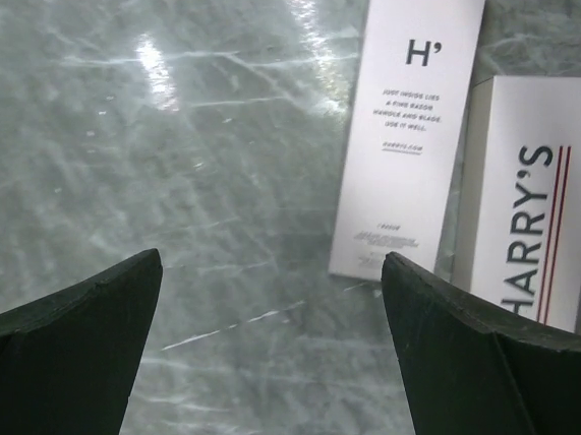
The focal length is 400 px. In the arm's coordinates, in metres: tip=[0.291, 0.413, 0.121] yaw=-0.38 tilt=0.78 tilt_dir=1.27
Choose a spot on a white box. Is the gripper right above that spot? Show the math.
White box: pixel (424, 14)
Where the gripper would land: (289, 223)
Gap right in the picture ≈ 0.070 m
Gap up in the picture ≈ 0.111 m
Picture right, in the arm's axes = (cos(yaw), sin(yaw)) = (cos(-0.38), sin(-0.38)) = (0.929, -0.371)
Picture up, in the arm's axes = (-sin(yaw), cos(yaw)) = (0.371, 0.929)
Move = gap right * picture right + gap up * picture up = 0.070 * (0.929, -0.371) + 0.111 * (0.371, 0.929) = (0.106, 0.077) m
Goal = tip + move = (0.291, 0.413) + (0.106, 0.077) = (0.397, 0.490) m
Distance to move = sqrt(0.106^2 + 0.077^2) = 0.131 m
Lined up (within 0.02 m)? 0.131 >= 0.02, so no
